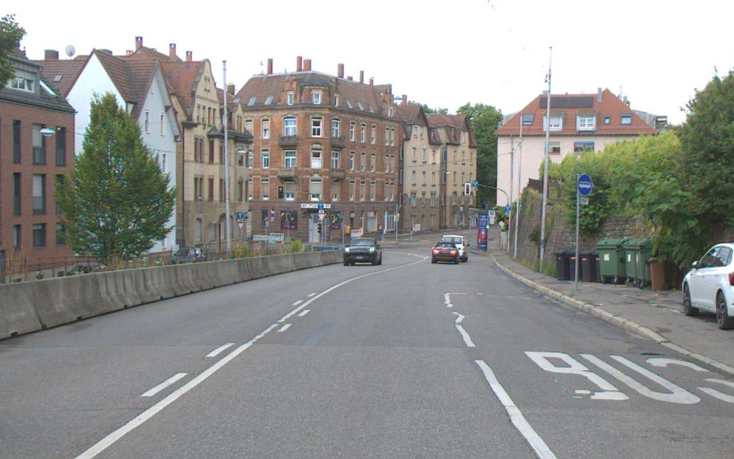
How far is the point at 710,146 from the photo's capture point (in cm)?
2286

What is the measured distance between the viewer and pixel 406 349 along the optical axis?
12.7 metres

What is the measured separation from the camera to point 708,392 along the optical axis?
9.72m

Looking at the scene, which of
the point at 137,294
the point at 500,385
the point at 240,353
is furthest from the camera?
the point at 137,294

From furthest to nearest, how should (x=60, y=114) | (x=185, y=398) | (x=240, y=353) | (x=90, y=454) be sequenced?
1. (x=60, y=114)
2. (x=240, y=353)
3. (x=185, y=398)
4. (x=90, y=454)

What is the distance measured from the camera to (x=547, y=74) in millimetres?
43249

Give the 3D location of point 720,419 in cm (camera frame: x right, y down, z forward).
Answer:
(309, 158, 811)

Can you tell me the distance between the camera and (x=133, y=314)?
19.9 meters

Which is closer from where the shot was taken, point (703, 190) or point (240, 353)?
point (240, 353)

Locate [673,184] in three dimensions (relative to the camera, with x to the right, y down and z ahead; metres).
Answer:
(8.03, -1.13, 24.39)

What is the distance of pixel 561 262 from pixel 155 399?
27.0m

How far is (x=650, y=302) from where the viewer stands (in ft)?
69.4

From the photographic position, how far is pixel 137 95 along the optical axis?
229ft

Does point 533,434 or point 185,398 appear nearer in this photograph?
point 533,434

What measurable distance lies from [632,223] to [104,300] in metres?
19.3

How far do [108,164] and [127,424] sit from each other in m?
30.5

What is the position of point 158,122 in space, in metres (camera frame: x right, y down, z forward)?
(-16.08, -7.85, 73.36)

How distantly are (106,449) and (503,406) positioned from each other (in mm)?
3566

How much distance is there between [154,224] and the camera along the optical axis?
36978 millimetres

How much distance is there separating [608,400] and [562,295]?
1705 centimetres

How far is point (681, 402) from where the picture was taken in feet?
29.2

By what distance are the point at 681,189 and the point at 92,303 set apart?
14.0 metres
